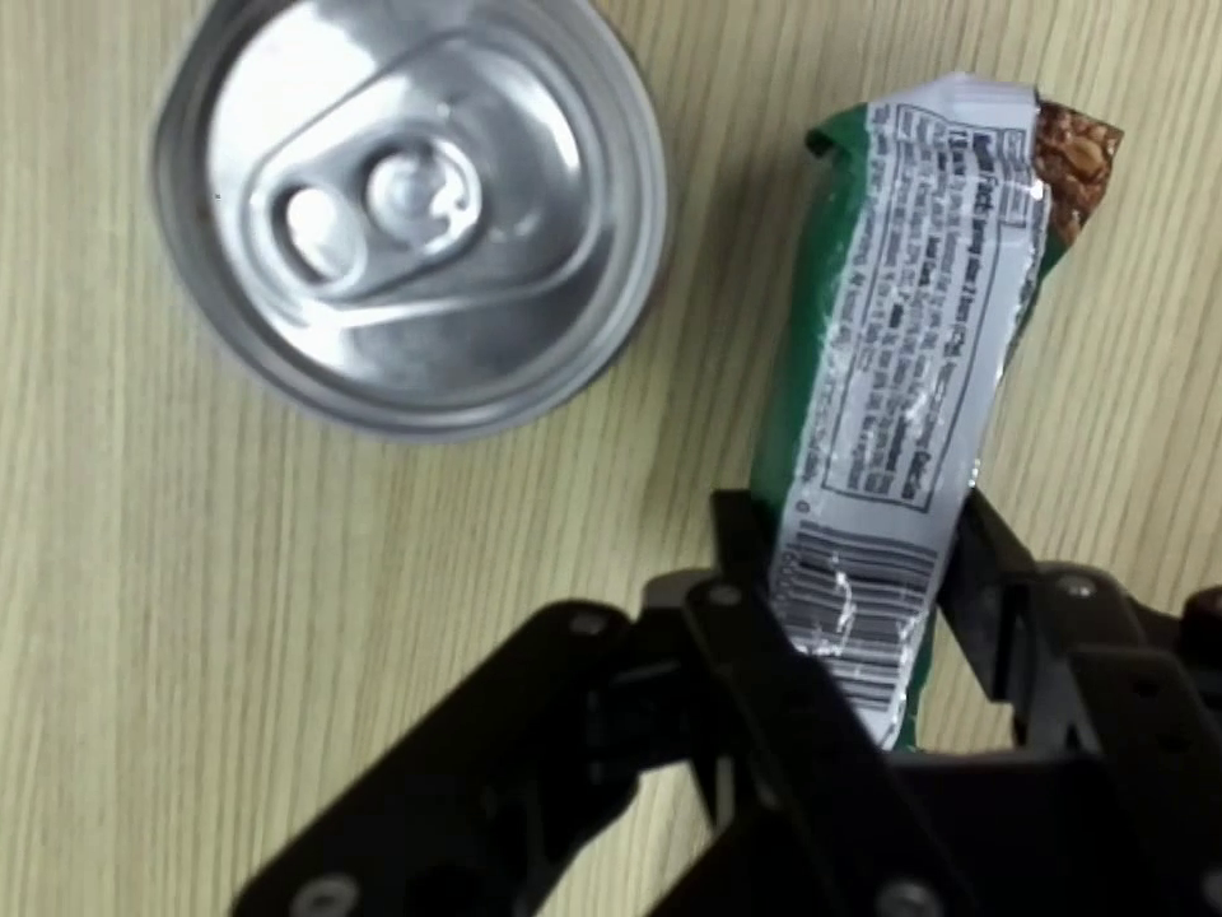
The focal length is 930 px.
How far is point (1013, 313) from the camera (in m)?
0.14
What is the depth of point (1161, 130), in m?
0.20
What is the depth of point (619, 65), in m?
0.10
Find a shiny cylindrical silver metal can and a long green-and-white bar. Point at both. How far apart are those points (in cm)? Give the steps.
Shiny cylindrical silver metal can: at (416, 205), depth ≈ 9.9 cm
Long green-and-white bar: at (923, 305), depth ≈ 14.2 cm
Gap across the image ≈ 6.6 cm
Depth gap = 14.2 - 9.9 = 4.3 cm
Distance = sqrt(gap across the image^2 + depth gap^2) = sqrt(6.6^2 + 4.3^2) = 7.9 cm
